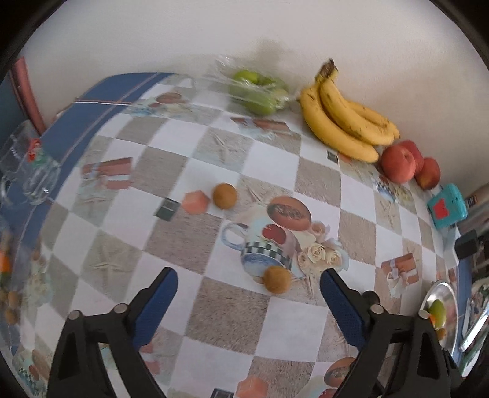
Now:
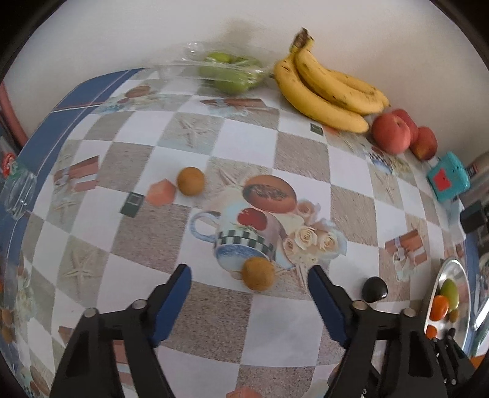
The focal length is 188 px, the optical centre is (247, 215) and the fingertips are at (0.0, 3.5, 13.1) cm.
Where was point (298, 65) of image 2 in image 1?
[322, 95]
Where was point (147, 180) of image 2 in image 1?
[182, 188]
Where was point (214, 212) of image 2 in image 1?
[242, 225]
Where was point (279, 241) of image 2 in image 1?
[294, 254]
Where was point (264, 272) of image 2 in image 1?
[283, 279]
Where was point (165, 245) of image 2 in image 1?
[198, 249]
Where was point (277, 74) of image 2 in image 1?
[302, 101]
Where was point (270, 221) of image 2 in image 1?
[288, 237]
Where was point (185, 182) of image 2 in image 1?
[221, 197]
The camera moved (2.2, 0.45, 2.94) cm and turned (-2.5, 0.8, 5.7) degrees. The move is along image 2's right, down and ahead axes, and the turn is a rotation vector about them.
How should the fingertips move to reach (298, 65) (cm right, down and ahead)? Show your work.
Same point in image 1: (322, 95)
Lens distortion: too large to triangulate
Depth by eye ≈ 19.8 cm
Right of the camera ≈ 7.3 cm
Down from the camera ≈ -21.3 cm
From the fingertips = (right, down, depth) - fingertips = (7.3, -21.3, 19.8) - (0.0, 3.5, 13.1) = (7.3, -24.8, 6.7) cm
Is that point where the fingertips would close? no
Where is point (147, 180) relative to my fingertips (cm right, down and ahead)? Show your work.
Same point in image 1: (182, 188)
Lens distortion: too large to triangulate
Depth by eye ≈ 16.6 cm
Right of the camera ≈ -10.0 cm
Down from the camera ≈ -3.5 cm
From the fingertips = (right, down, depth) - fingertips = (-10.0, -3.5, 16.6) - (0.0, 3.5, 13.1) = (-10.0, -7.0, 3.5) cm
Is that point where the fingertips would close? no
